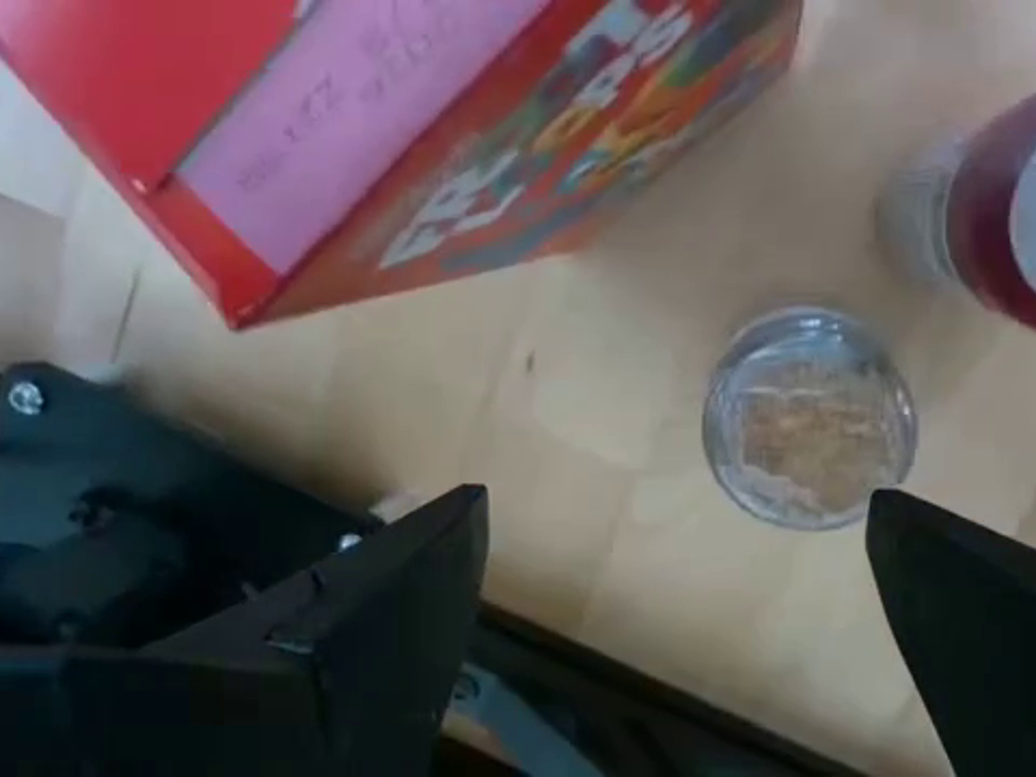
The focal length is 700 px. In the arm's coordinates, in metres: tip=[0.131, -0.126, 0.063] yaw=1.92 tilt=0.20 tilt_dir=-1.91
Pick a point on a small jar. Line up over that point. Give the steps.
Small jar: at (808, 417)
Spot straight below the gripper: (696, 401)
Offset right in the picture ≈ 0.022 m
Offset up in the picture ≈ 0.011 m, ignoring height (the point only appears below the landing spot because of the viewpoint)
Picture right, in the arm's axes = (cos(yaw), sin(yaw)) = (cos(1.92), sin(1.92)) = (-0.342, 0.940)
Picture up, in the arm's axes = (-sin(yaw), cos(yaw)) = (-0.940, -0.342)
Move = offset right × picture right + offset up × picture up = 0.022 × (-0.342, 0.940) + 0.011 × (-0.940, -0.342) = (-0.018, 0.017) m
Target = tip + move = (0.131, -0.126) + (-0.018, 0.017) = (0.113, -0.109) m
Distance to move = √((-0.018)² + 0.017²) = 0.025 m
Already lined up (within 0.02 m)? 0.025 ≥ 0.02, so no
